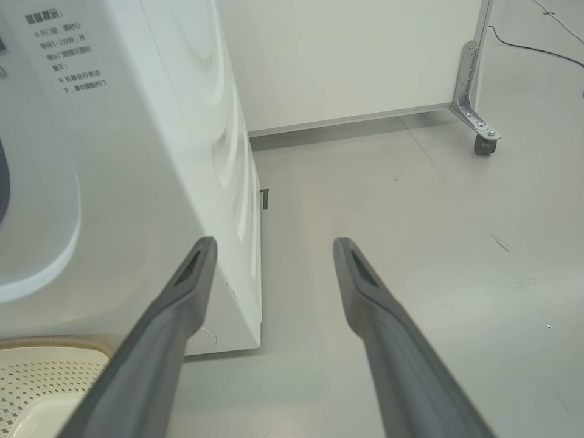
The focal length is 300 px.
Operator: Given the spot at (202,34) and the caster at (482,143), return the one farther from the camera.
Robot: caster at (482,143)
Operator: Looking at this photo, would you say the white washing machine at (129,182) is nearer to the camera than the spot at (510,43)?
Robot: Yep.
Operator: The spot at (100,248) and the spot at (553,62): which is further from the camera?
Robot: spot at (553,62)
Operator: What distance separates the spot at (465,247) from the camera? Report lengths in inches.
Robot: 22
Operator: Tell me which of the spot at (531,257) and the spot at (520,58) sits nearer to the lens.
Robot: spot at (531,257)
